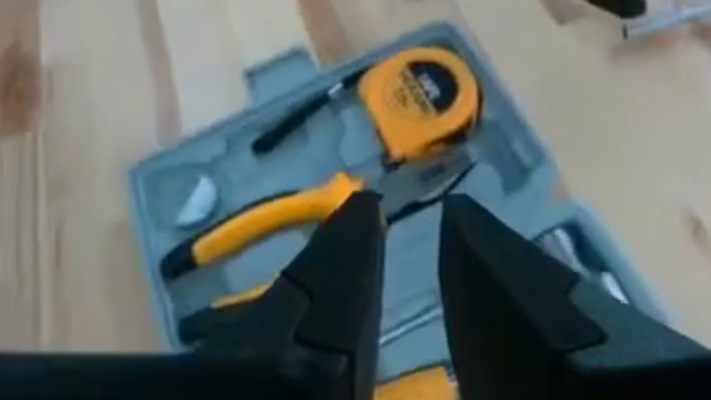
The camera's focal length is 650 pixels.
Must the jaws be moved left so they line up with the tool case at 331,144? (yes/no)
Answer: yes
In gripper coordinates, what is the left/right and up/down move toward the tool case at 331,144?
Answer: 3.1 cm left, 7.9 cm down
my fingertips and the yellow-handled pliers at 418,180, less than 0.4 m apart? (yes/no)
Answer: yes
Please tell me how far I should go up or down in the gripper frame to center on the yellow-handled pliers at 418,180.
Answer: 8.4 cm down
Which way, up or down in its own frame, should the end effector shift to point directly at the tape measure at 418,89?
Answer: down
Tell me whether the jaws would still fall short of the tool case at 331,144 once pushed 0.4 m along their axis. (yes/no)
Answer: no
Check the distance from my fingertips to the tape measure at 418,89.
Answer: 23.7 cm
